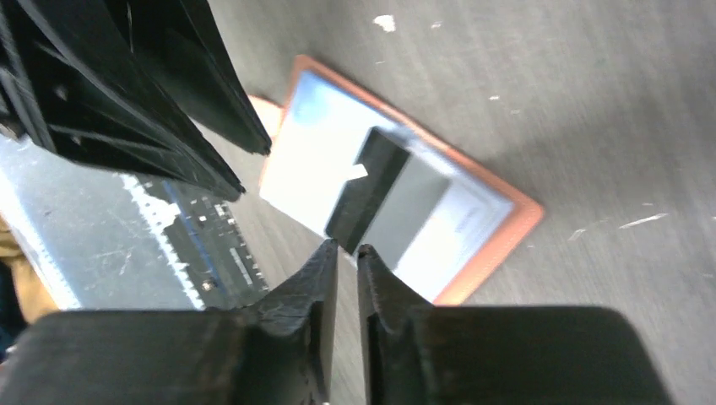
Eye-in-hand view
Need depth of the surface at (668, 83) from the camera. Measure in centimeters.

Approximately 14.1 cm

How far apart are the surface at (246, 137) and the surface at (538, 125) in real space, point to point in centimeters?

Approximately 14.3 cm

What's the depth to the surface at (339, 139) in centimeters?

Approximately 21.7 cm

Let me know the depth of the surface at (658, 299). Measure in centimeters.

Approximately 16.9 cm

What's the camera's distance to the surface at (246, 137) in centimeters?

Approximately 19.2 cm

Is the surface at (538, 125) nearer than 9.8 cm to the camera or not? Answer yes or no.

No

